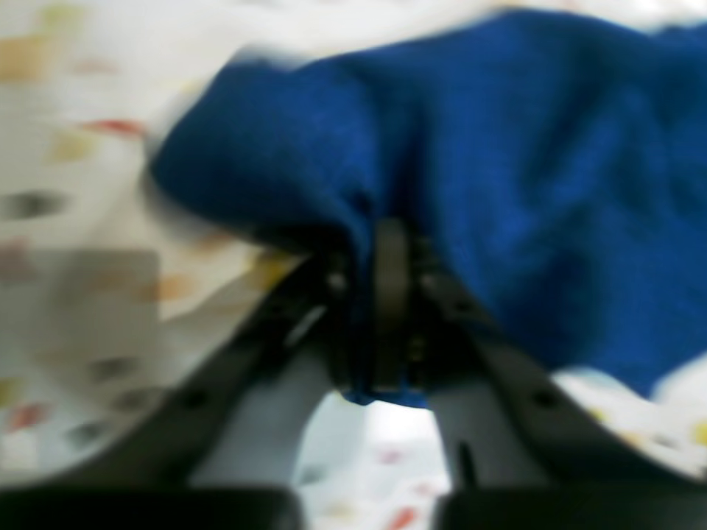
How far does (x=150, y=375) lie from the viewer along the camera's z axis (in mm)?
117

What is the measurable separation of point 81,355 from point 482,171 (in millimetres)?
128

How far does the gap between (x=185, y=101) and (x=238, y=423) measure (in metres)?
0.09

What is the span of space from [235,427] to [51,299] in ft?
0.27

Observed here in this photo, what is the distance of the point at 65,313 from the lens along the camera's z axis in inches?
4.46

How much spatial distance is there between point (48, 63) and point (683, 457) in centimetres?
25.1

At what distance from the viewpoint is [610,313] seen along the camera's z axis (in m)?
0.13

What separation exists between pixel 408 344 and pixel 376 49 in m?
0.09

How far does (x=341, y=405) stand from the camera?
0.13m

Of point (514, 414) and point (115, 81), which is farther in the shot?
point (115, 81)

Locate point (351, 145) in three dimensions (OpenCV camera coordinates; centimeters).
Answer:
(0.0, -3.3, 11.2)

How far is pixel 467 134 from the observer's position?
0.392 ft

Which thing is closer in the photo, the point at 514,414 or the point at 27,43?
the point at 514,414

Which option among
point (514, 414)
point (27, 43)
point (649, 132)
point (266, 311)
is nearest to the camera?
point (514, 414)

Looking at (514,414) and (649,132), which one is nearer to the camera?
(514,414)

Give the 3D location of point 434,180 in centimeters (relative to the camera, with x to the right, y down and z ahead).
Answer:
(2.4, -2.5, 11.6)

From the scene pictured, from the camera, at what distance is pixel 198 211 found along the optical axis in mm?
115

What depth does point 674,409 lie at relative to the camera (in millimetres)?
148

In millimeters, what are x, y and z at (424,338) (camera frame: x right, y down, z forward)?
(17, 18, 94)

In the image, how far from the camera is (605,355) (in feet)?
0.43

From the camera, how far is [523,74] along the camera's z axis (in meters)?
0.12

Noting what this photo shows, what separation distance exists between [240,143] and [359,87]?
0.04m

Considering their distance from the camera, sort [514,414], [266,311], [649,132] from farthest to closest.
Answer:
[649,132] > [266,311] > [514,414]
